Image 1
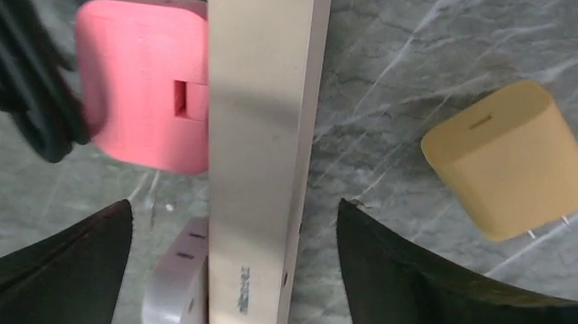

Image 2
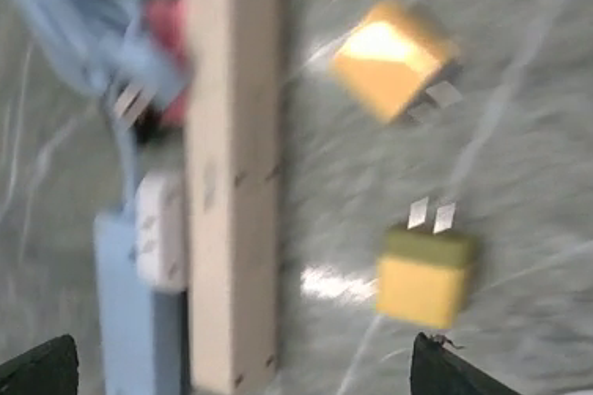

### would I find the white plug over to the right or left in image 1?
left

